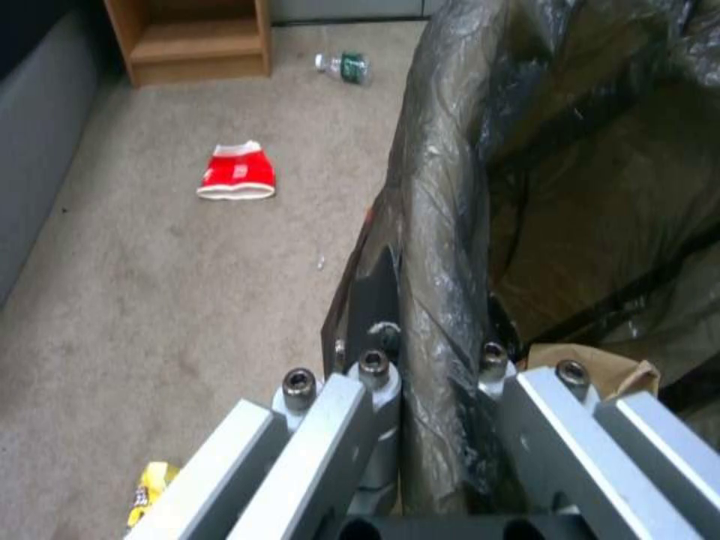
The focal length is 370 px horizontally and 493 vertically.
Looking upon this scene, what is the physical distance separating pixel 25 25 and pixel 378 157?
2.348 feet

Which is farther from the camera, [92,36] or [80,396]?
[92,36]

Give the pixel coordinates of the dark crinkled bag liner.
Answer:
(443, 226)

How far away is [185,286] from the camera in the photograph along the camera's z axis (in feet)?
2.071

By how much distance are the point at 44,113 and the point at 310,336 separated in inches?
26.05

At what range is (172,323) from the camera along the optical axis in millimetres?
587

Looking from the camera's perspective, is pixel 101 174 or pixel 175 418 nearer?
pixel 175 418

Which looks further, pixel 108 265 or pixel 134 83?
pixel 134 83

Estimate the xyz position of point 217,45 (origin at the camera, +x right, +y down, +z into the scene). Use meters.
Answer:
(-0.411, -0.493, 1.044)

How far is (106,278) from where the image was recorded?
637mm

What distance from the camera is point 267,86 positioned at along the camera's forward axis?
1038mm

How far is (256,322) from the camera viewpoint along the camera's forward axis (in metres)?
0.584

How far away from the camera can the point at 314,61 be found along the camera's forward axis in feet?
3.701

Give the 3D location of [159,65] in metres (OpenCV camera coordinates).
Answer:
(-0.562, -0.440, 1.019)

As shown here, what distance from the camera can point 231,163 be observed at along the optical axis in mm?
787

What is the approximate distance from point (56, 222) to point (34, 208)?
0.037 meters

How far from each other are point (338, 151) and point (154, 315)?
470 millimetres

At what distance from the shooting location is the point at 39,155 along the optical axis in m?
0.710
